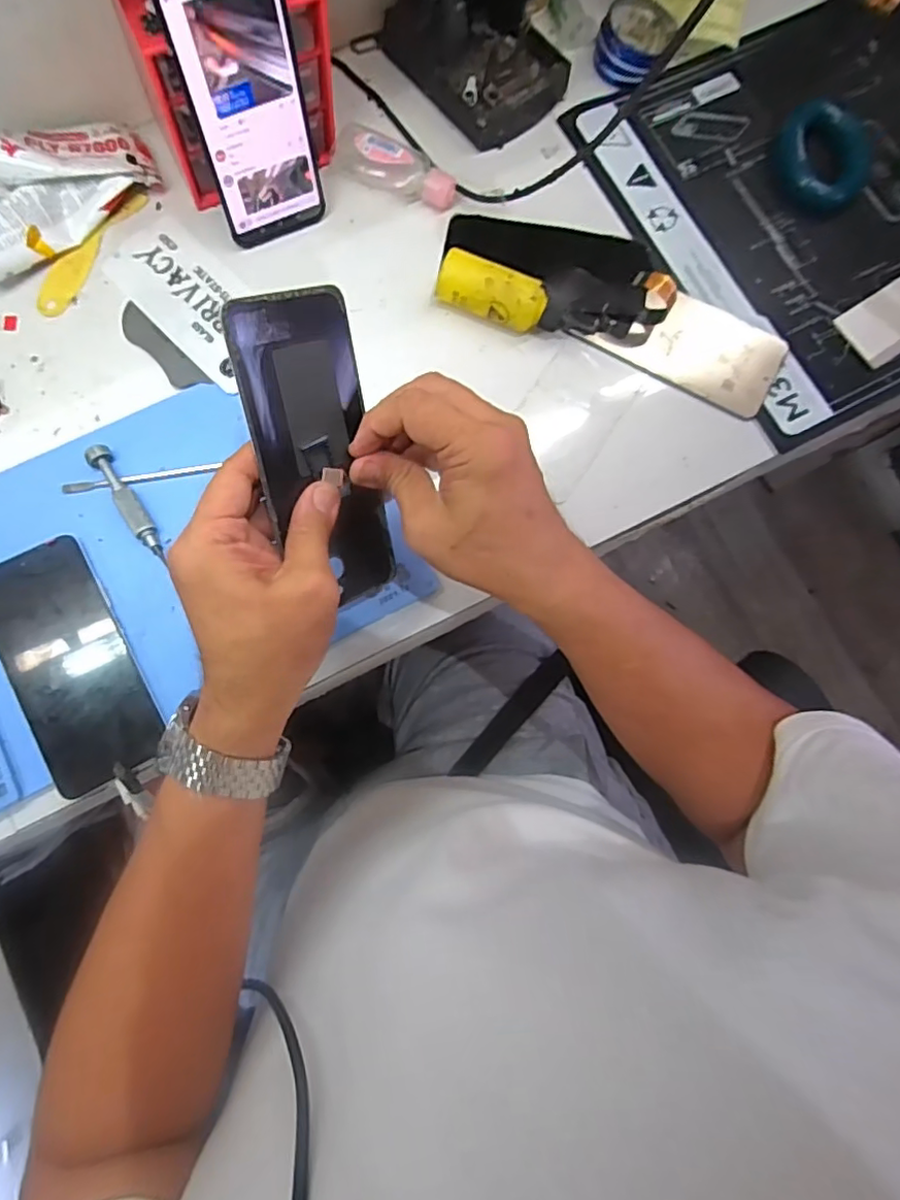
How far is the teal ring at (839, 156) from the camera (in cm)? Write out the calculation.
Edges: (821, 99), (821, 217)
Actual span ~ 9.5 cm
Apparent span = 217 - 99 = 118 px
Focal length ~ 600 px
Distance from the camera = focal length * actual span / apparent span = 600 * 9.5 / 118 = 48.3 cm
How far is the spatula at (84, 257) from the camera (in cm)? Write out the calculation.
Edges: (139, 189), (46, 317)
Actual span ~ 12.5 cm
Apparent span = sqrt((139 - 46)**2 + (317 - 189)**2) = 158 px
Distance from the camera = focal length * actual span / apparent span = 600 * 12.5 / 158 = 47.5 cm
